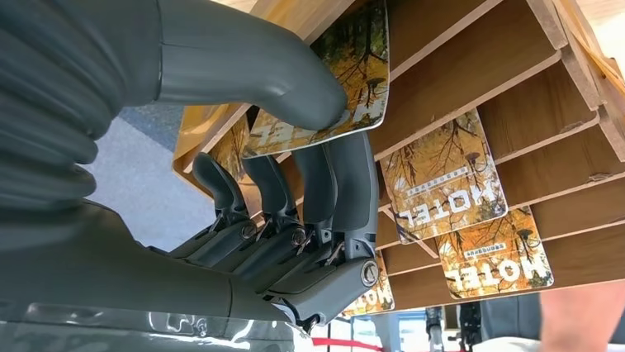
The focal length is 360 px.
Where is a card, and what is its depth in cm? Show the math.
Location: (441, 177)
Edges: (388, 193), (493, 161)
Size in the image = sqrt((493 - 388)^2 + (193 - 161)^2) = 110 px
Physical size: about 5.0 cm
Distance = focal length * physical size / size in the image = 360 * 5.0 / 110 = 16.4 cm
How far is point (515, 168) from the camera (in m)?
0.16
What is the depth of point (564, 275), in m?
0.18
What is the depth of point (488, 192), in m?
0.14
